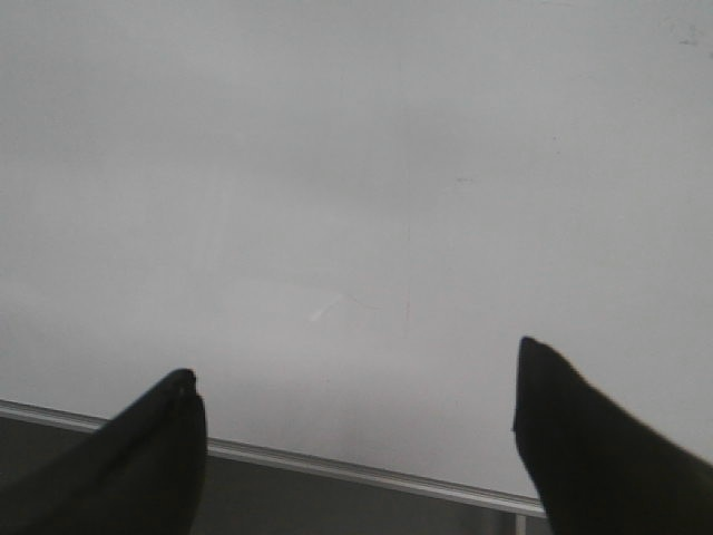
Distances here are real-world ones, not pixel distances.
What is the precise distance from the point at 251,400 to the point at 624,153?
0.305 meters

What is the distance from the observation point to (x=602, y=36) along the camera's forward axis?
0.282 meters

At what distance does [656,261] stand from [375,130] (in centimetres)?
18.4

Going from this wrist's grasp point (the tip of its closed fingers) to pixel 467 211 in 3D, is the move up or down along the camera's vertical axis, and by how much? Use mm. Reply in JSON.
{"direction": "up", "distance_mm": 58}

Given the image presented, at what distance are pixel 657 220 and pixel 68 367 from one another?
1.390 feet

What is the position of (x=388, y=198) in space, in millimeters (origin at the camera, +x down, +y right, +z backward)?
(-34, 21, -334)

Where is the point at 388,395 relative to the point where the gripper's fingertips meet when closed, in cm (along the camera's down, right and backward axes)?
(7.0, 2.3, -28.3)

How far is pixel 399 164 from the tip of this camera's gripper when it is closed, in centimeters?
22.5

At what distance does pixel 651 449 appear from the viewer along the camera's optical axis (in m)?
0.078

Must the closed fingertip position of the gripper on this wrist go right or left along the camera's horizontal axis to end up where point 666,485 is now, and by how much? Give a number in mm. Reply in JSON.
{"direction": "right", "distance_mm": 36}

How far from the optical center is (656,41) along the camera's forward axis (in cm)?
27.9

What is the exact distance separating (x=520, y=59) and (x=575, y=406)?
24.3 cm

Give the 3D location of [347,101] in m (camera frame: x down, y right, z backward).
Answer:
(-0.086, -0.003, -0.312)

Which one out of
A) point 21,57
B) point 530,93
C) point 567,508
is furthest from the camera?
point 21,57

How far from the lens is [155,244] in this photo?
14.50 inches

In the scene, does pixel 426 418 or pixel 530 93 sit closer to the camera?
pixel 530 93

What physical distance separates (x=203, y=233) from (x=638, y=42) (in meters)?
0.272

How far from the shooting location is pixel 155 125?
33.2 centimetres

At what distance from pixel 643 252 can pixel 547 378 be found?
0.867 feet

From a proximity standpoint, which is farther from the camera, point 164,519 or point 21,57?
point 21,57

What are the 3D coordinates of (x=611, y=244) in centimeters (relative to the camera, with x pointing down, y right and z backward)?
(-0.6, 15.3, -32.8)

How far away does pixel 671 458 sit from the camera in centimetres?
7.6

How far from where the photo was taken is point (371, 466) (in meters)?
0.434

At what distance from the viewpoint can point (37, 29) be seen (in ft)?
1.036

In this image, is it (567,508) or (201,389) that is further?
(201,389)

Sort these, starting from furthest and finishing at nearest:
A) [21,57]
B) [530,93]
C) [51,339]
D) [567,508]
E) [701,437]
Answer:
[51,339], [701,437], [21,57], [530,93], [567,508]

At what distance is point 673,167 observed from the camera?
30.5 centimetres
